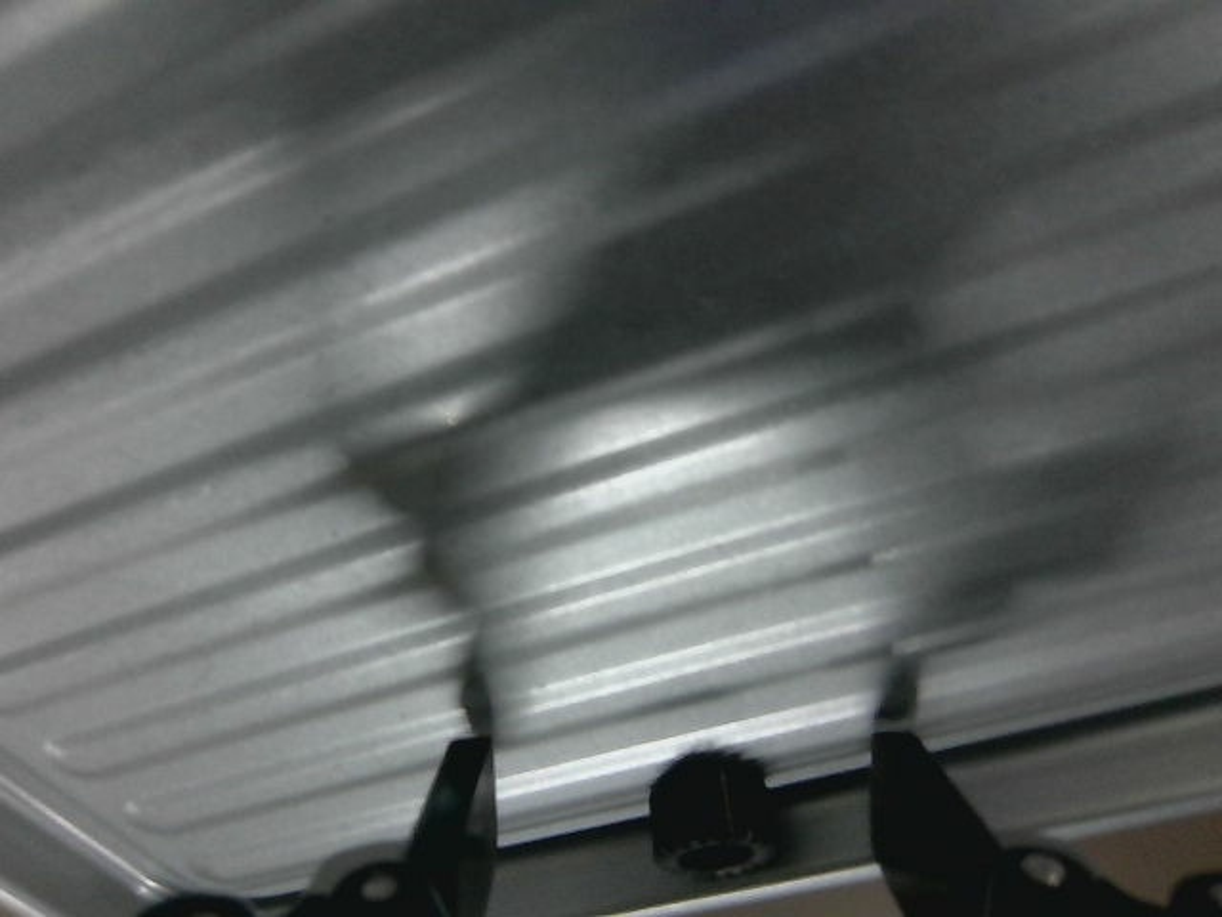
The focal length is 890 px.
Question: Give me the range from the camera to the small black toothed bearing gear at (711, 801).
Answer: approximately 5.9 inches

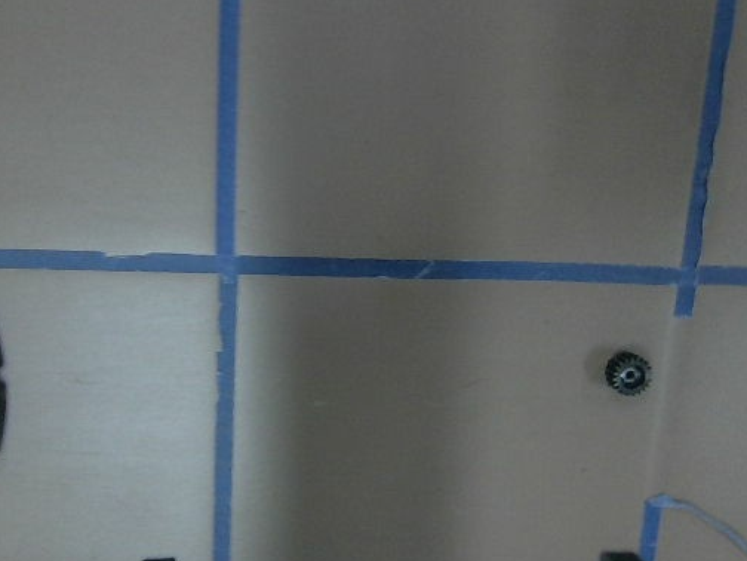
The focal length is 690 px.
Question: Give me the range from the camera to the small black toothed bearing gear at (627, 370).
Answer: approximately 14.2 inches

